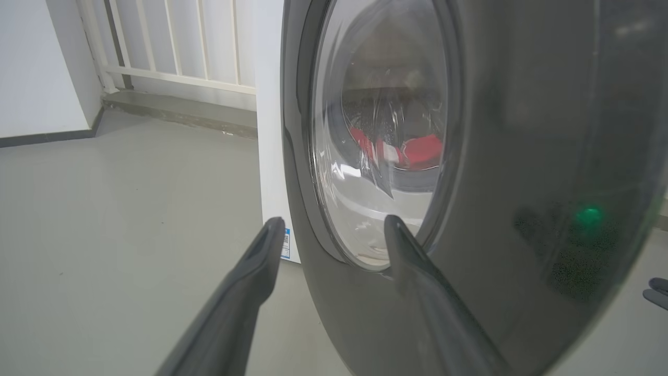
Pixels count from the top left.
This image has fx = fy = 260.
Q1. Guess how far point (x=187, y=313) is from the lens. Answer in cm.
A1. That's 58.4 cm.

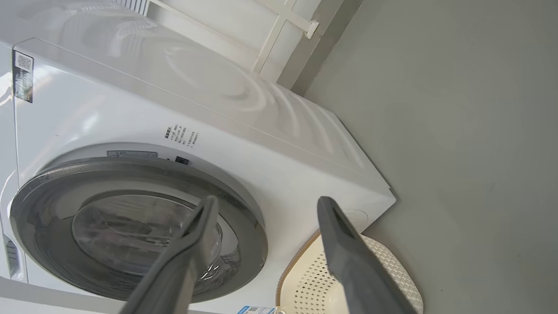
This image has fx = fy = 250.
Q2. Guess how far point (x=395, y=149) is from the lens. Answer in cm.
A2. That's 67.0 cm.

